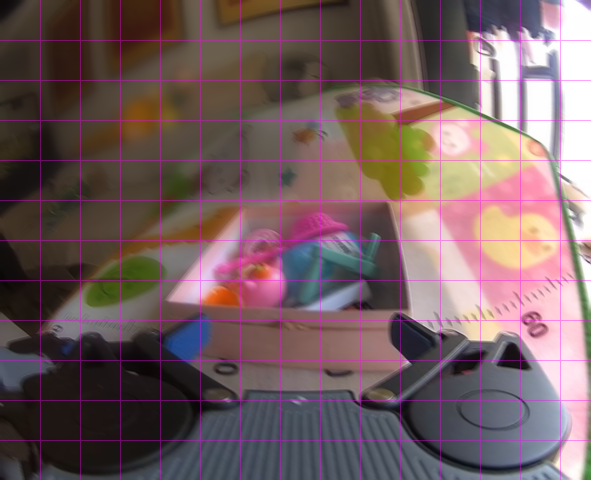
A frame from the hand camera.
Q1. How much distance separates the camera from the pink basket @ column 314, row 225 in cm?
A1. 31.1

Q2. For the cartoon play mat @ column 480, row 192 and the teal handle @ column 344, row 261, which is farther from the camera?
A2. cartoon play mat

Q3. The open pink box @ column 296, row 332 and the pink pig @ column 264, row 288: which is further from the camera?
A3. pink pig

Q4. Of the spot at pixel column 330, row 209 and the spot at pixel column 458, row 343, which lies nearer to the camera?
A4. spot at pixel column 458, row 343

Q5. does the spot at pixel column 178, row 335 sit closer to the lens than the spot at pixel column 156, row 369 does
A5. No

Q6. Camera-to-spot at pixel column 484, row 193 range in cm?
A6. 34.5

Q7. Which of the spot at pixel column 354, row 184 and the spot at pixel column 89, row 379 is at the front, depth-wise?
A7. spot at pixel column 89, row 379

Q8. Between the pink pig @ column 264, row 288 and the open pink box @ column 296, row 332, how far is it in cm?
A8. 5.6

